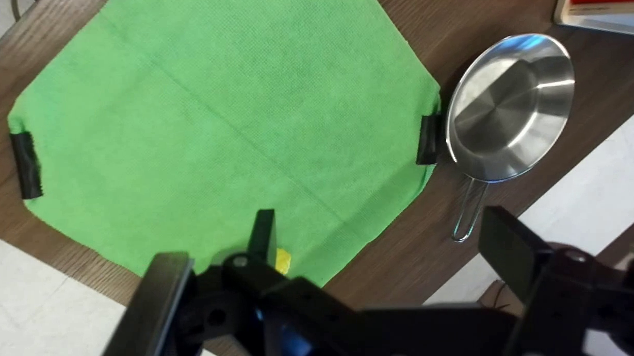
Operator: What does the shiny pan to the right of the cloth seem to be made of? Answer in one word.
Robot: Metal
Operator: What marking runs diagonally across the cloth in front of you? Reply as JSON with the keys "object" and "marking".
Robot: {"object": "cloth", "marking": "straight crease line"}
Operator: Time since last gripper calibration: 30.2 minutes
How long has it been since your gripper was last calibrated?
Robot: My gripper was last calibrated 30.2 minutes ago.
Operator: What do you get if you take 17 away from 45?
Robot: Taking 17 away from 45 leaves 28.
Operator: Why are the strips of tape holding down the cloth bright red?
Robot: They aren't red; they're black.
Operator: Estimate the camera's range to the shiny metal pan at 509,106. Answer in cm.
Robot: 34.9 centimetres
